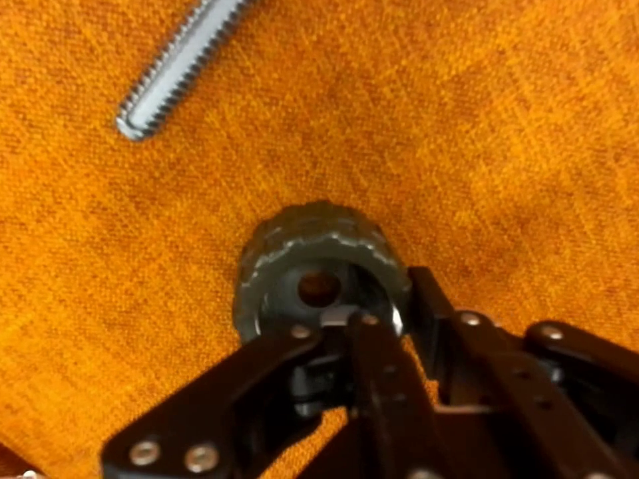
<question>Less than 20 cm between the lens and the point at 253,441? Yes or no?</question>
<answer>Yes</answer>
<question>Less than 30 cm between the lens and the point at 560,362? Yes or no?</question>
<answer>Yes</answer>
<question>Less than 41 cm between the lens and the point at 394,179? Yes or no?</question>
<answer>Yes</answer>
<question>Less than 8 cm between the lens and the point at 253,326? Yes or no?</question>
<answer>No</answer>
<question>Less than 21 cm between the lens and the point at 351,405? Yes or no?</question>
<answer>Yes</answer>
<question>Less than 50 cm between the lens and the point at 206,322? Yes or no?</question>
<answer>Yes</answer>
